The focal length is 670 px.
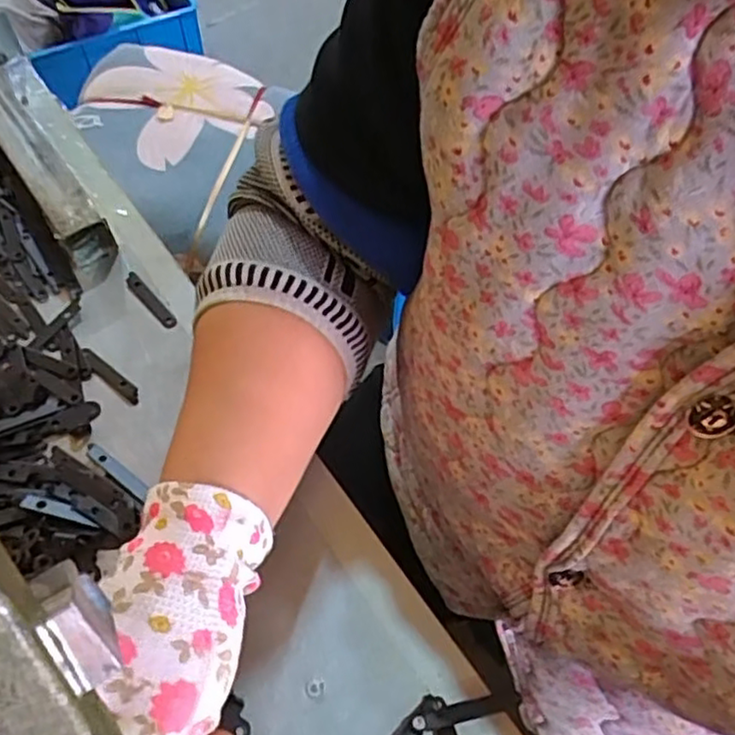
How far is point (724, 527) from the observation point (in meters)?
0.230

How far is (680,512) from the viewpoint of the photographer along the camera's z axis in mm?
239

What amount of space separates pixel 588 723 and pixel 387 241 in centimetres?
31.9

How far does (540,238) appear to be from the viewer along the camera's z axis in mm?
227

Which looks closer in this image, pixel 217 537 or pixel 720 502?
pixel 720 502

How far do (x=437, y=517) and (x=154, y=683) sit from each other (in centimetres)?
26.3

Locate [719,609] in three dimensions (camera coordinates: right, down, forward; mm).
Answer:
(129, 89, 248)

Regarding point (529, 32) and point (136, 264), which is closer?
point (529, 32)

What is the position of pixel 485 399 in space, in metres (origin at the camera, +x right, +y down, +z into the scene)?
(0.050, 0.013, 0.284)

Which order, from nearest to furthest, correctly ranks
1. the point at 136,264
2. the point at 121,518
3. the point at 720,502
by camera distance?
1. the point at 720,502
2. the point at 121,518
3. the point at 136,264

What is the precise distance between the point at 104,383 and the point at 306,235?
0.527 ft

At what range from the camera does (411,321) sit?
332mm

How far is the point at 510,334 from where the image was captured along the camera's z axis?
25.6 centimetres

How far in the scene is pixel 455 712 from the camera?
0.309 m

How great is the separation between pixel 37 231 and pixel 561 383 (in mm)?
375

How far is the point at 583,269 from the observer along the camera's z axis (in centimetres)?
22.8

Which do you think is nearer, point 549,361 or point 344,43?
point 549,361

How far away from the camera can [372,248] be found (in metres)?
0.341

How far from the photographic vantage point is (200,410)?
0.963 feet

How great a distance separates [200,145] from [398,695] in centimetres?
74.9

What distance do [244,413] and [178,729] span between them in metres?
0.122

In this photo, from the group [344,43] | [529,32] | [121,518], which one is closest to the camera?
[529,32]

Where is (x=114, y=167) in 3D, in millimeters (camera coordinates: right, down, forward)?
(-325, -256, 865)
